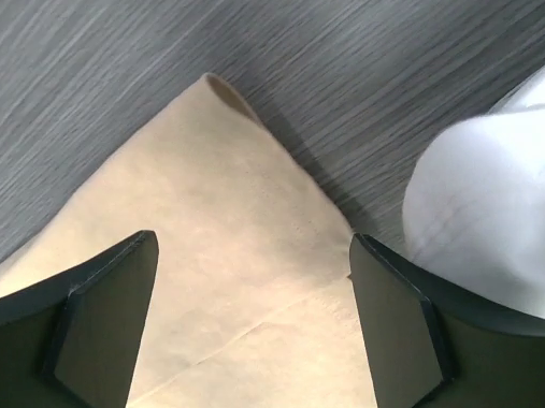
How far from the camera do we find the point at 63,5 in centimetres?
18.4

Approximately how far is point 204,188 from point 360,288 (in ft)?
0.33

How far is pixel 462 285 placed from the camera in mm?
102

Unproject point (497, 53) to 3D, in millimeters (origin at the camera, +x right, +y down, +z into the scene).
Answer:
(89, -60, 167)

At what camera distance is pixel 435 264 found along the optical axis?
0.11 m

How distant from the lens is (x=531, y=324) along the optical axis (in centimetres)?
7.2

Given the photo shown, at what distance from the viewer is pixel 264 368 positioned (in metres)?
0.24

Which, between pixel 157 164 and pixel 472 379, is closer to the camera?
pixel 472 379

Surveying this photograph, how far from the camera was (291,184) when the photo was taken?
200mm

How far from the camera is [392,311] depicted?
0.11 meters

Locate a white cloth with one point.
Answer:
[515, 204]

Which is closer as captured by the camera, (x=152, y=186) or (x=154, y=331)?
(x=152, y=186)

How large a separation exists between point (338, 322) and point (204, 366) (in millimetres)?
87

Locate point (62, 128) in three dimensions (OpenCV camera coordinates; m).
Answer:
(-0.106, -0.038, 0.207)

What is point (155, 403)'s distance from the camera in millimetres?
270

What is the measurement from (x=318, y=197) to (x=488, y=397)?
0.457 feet

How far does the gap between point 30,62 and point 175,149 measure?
8.2cm

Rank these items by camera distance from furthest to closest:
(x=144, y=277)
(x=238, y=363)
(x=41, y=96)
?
(x=238, y=363), (x=41, y=96), (x=144, y=277)
